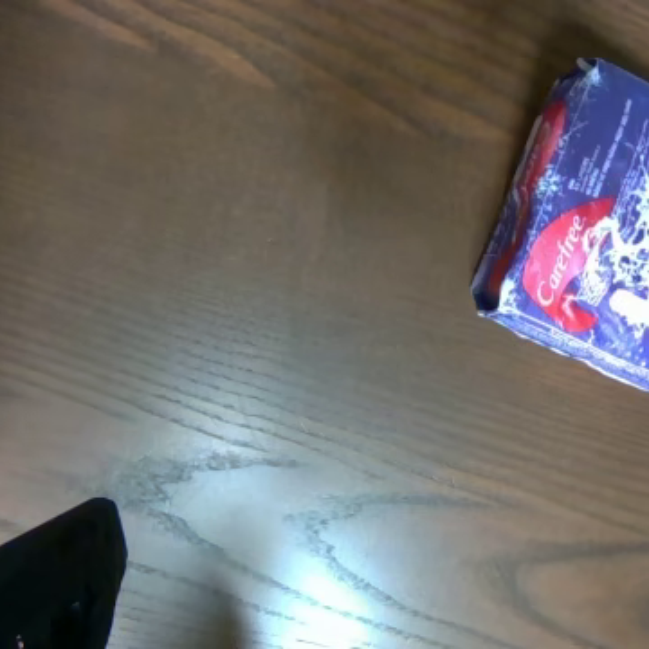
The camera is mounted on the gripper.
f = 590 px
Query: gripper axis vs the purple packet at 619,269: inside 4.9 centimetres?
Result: nope
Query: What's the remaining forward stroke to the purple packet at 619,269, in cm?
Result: 17.5
